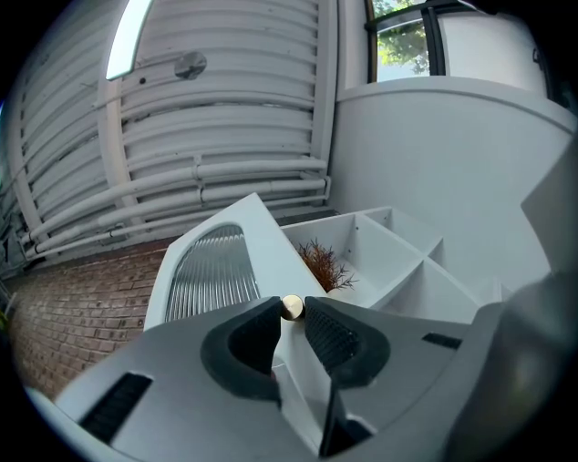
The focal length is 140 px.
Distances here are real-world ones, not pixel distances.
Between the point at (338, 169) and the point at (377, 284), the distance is 109.5 centimeters.
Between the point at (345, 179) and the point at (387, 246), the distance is 90.8 centimeters.
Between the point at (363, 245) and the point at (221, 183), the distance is 111.6 centimeters.
